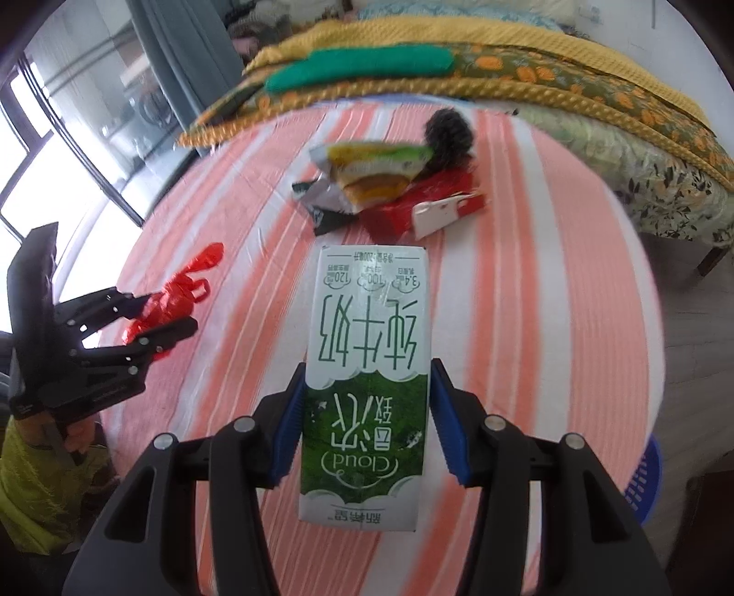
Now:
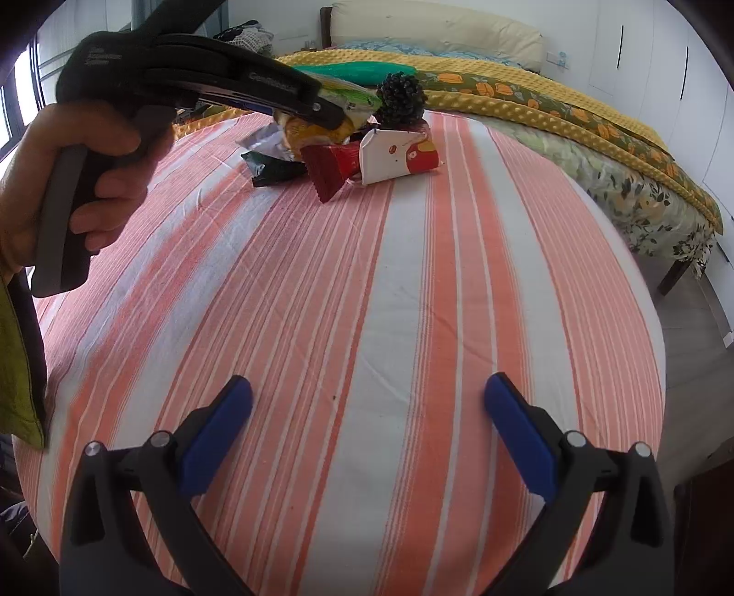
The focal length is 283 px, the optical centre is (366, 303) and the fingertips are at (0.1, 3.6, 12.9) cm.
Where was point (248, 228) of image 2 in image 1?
[318, 284]
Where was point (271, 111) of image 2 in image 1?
[324, 170]
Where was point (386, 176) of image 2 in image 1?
[437, 228]
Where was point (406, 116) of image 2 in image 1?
[454, 159]
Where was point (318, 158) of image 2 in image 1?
[376, 220]
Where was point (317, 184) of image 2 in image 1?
[376, 240]
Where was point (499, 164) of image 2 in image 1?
[542, 187]
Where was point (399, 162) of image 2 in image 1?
[449, 214]
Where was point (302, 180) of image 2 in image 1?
[360, 224]
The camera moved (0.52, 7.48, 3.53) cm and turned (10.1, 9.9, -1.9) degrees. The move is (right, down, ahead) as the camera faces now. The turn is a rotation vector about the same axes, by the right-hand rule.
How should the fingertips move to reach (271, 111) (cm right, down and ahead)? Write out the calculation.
In image 1: (324, 170)
Lens distortion: too large to triangulate
Estimated depth ≈ 16.4 cm
Right of the camera ≈ -7.0 cm
Down from the camera ≈ -14.1 cm
Offset = (right, down, depth) − fingertips = (-7.0, -14.1, 16.4) − (0.1, 3.6, 12.9) = (-7.1, -17.7, 3.5) cm
Between the fingers? no
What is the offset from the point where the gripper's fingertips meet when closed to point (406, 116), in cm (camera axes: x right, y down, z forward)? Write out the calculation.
In image 1: (454, 159)
Lens distortion: too large to triangulate
Estimated depth ≈ 19.1 cm
Right of the camera ≈ 3.3 cm
Down from the camera ≈ -15.1 cm
Offset = (right, down, depth) − fingertips = (3.3, -15.1, 19.1) − (0.1, 3.6, 12.9) = (3.2, -18.7, 6.2) cm
Between the fingers? no
